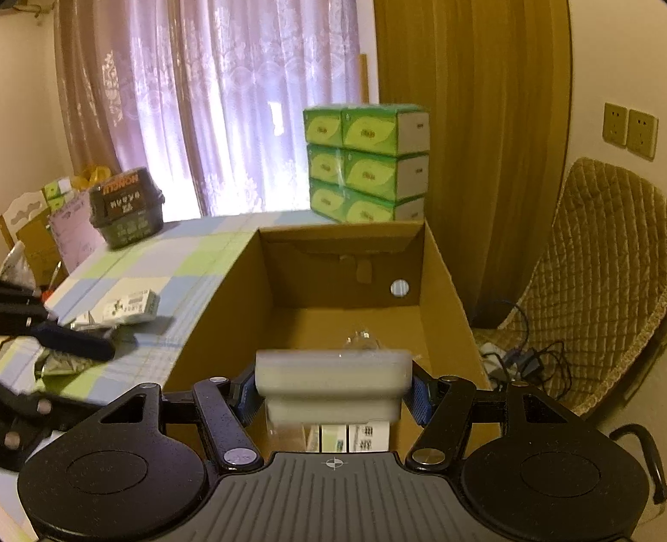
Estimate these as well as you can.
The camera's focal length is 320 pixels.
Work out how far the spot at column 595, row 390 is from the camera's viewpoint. 42.8 cm
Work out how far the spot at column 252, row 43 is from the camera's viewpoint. 121.5 cm
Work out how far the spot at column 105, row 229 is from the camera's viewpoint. 65.0 cm
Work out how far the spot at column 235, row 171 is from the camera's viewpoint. 156.7 cm
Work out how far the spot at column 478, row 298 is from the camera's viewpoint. 89.9 cm
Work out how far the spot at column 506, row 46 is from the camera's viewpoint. 52.4 cm
